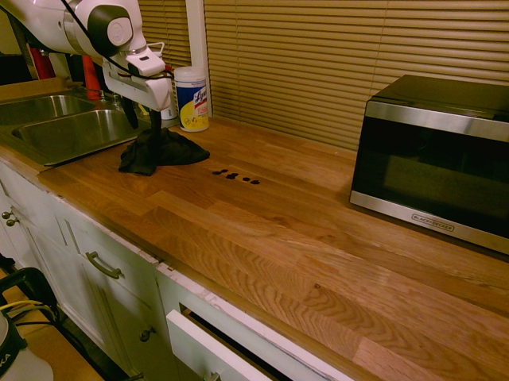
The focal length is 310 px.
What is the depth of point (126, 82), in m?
0.728
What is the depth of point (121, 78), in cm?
73.3
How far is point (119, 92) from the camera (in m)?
0.762
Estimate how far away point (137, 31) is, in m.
0.647
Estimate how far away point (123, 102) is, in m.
0.790
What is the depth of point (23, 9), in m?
0.527
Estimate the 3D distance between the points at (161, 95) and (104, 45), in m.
0.152
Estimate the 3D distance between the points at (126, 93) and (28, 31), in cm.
21.7
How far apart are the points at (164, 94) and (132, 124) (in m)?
0.180
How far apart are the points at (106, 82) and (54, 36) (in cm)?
21.5
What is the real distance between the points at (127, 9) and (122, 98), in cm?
23.7
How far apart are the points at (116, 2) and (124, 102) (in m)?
0.255
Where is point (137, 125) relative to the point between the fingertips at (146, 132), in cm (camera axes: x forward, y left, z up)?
1.7, 2.9, 2.2
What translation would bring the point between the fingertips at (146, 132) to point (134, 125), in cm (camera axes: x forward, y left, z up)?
0.7, 3.6, 2.0
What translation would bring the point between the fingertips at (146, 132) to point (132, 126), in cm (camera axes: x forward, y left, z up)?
0.7, 4.0, 1.6
